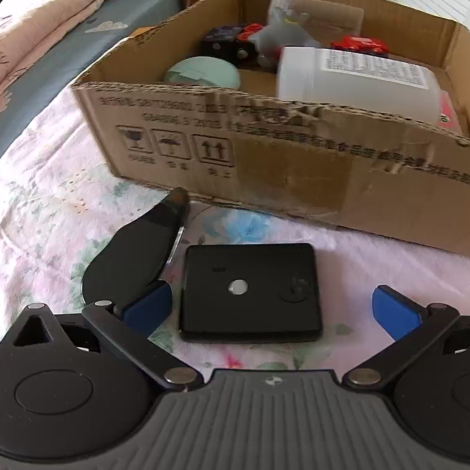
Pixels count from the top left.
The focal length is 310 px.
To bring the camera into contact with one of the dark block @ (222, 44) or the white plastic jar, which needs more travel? the dark block
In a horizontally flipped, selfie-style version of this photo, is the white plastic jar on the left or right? left
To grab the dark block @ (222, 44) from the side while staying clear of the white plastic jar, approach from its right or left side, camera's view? left
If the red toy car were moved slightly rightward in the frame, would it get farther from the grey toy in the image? yes
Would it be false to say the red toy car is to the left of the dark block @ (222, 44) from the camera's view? yes
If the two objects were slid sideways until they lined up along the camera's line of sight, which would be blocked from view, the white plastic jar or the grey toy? the grey toy
